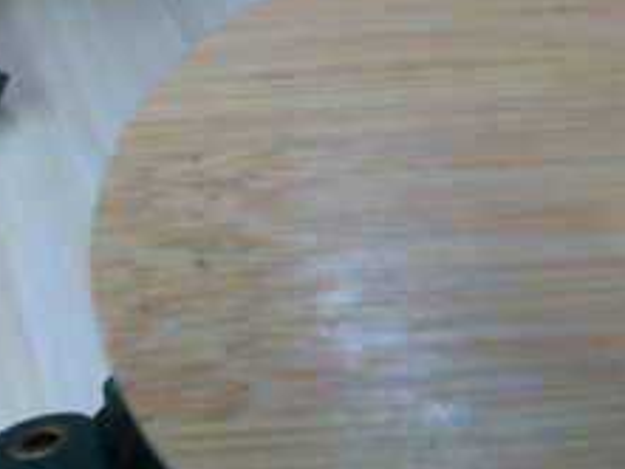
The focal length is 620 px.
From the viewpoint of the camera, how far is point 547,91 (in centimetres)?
7.2

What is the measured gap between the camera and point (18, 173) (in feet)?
0.77

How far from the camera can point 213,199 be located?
2.70 inches

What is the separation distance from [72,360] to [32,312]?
0.02 metres

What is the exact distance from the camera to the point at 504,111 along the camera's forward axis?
0.231 feet

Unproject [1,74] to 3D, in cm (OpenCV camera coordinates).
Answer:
(-10.7, -5.5, 23.9)

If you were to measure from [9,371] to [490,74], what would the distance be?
0.17m

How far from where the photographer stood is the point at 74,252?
0.21 m

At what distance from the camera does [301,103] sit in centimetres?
7.5

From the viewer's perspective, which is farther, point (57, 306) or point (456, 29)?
point (57, 306)

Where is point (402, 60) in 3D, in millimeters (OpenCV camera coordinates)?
(11, -22, 77)

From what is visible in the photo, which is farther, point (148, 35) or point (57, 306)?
point (148, 35)

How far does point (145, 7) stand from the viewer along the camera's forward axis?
28.5 cm

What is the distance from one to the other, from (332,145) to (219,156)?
1.3cm

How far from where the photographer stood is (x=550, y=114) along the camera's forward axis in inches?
2.73

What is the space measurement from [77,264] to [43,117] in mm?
74

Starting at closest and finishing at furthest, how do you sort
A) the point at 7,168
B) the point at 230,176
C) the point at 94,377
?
the point at 230,176 → the point at 94,377 → the point at 7,168
